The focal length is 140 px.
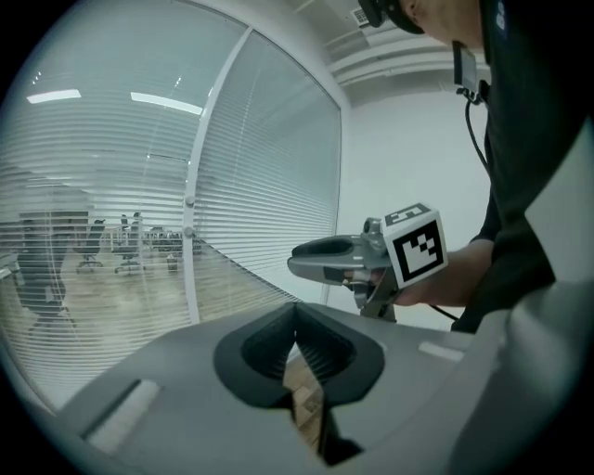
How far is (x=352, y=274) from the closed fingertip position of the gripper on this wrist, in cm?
6.5

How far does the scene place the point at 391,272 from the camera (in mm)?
124

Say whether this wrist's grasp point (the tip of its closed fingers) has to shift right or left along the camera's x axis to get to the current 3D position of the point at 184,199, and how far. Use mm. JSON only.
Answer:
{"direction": "left", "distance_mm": 331}

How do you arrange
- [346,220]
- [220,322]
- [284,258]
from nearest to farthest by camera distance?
[220,322]
[284,258]
[346,220]

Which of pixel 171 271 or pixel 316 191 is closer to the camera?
pixel 171 271

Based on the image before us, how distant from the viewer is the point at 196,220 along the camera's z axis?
34.8 centimetres

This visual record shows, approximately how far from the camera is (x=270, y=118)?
1.549 feet

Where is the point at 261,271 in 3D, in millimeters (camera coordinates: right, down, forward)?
(-144, 140, 536)

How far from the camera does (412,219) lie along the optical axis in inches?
4.39

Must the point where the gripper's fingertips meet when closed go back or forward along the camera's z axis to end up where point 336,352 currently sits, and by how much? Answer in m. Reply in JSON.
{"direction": "back", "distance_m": 0.049}

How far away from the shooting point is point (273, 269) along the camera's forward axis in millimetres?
580

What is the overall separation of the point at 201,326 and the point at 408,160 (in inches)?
43.95

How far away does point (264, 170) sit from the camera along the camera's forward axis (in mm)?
491

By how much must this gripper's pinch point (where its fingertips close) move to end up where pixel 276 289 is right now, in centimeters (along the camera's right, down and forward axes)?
(-10.5, 18.8, 49.0)

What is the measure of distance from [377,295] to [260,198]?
18.46 inches

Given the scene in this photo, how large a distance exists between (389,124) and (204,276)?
1.366 m

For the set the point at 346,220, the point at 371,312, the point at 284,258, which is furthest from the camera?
the point at 346,220

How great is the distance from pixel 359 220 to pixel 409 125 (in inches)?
30.96

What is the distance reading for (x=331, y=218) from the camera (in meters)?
0.874

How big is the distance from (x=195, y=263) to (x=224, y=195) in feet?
0.745

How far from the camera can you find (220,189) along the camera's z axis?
1.270 ft

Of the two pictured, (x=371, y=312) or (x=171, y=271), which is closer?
(x=371, y=312)

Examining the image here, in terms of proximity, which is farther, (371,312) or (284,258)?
(284,258)

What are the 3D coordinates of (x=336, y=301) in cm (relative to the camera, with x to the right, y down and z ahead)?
(27.0, 46.0, 90.6)

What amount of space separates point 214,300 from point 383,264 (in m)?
0.493

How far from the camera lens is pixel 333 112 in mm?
787

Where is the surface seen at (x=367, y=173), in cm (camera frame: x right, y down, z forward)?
(46.3, -41.7, 83.7)
